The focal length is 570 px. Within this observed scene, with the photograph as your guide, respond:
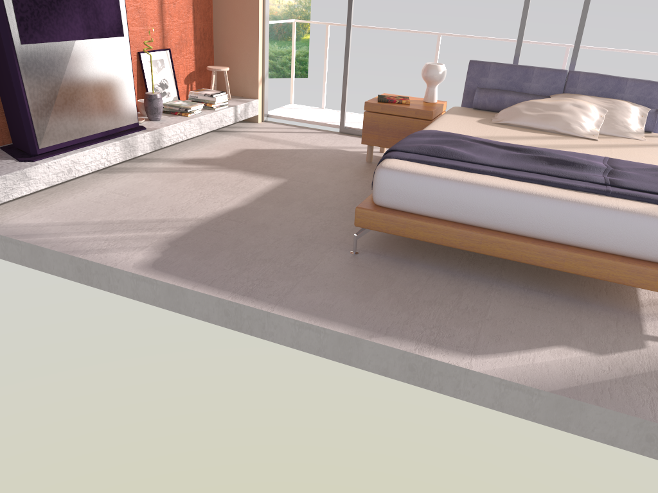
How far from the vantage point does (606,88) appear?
4.74 metres

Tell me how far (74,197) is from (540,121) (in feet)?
11.6

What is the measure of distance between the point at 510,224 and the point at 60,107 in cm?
319

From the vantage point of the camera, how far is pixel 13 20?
364cm

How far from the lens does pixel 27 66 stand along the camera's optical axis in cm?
379

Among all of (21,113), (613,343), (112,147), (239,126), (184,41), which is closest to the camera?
(613,343)

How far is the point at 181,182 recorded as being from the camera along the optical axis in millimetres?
4542

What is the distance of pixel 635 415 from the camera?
2.31m

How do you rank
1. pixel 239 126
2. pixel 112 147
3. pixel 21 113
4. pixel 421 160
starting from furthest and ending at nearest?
pixel 239 126, pixel 112 147, pixel 21 113, pixel 421 160

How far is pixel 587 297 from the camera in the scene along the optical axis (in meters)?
3.20

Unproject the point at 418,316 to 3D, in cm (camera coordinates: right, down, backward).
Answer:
(46, 36, -291)

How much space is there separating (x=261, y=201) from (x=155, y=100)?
5.47ft

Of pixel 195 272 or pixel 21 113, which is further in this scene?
pixel 21 113

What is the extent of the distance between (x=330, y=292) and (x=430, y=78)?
9.29 feet

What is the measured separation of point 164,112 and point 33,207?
1.95m

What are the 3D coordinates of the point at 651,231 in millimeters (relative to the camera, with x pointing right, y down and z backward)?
(1615, -76, -2850)

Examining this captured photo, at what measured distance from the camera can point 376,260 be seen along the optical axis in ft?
11.4

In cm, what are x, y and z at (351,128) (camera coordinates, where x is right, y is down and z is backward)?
(25, -131, -631)

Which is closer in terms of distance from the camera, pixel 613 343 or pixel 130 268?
pixel 613 343

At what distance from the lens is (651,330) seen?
2917mm

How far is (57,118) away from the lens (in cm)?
407

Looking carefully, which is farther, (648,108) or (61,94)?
(648,108)

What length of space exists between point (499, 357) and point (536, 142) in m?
2.04
